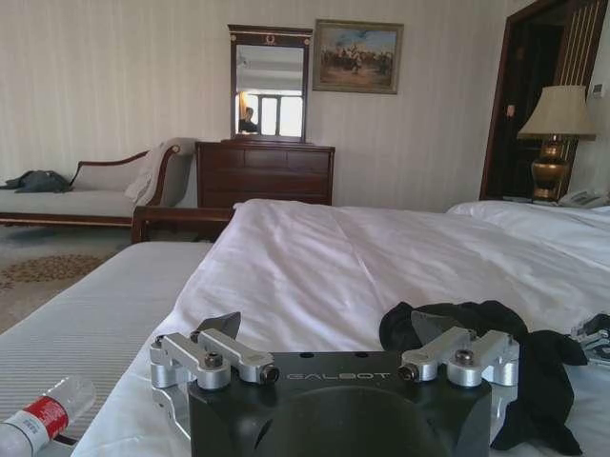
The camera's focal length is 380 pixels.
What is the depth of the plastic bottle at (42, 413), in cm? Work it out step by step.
Real span: about 6.1 cm
Edges: (33, 401), (57, 435)
Span in pixels = sqrt((57 - 33)^2 + (435 - 401)^2) = 42 px
Depth = focal length * real span / span in pixels = 380 * 6.1 / 42 = 55.2 cm
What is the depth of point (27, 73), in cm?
334.7
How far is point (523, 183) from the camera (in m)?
3.62
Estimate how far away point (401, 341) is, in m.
0.53
